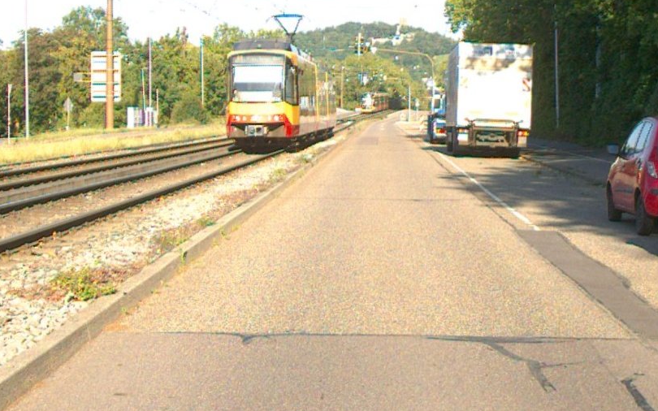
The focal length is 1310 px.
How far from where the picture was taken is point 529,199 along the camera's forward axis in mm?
24046

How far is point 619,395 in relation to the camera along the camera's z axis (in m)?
7.19

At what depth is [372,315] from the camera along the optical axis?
32.4 feet

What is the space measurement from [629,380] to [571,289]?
159 inches

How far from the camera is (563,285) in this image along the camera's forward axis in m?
11.9

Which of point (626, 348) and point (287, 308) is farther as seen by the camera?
point (287, 308)

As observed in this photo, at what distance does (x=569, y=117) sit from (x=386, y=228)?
4745 cm

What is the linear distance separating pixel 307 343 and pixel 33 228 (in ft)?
28.6

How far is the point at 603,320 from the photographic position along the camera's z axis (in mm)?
9821

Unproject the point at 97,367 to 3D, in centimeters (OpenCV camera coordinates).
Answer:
(-138, 92, 795)

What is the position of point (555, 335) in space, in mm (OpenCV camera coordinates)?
(1572, 852, 9169)

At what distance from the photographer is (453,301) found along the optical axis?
1065cm

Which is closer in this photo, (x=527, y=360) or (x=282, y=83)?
(x=527, y=360)

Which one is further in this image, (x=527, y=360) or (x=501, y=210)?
(x=501, y=210)

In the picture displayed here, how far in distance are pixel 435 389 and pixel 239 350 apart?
5.36ft

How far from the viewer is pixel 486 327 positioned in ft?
31.3

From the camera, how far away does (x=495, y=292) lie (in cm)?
1116

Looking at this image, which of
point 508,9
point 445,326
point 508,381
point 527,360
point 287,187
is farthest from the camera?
point 508,9

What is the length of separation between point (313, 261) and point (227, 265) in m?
0.96

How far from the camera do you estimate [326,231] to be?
54.4 ft

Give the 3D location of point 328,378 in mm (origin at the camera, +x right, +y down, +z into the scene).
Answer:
(-3, 942, 7643)

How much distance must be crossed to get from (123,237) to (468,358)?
7.35m

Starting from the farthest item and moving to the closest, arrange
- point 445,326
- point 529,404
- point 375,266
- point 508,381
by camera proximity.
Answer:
point 375,266 → point 445,326 → point 508,381 → point 529,404
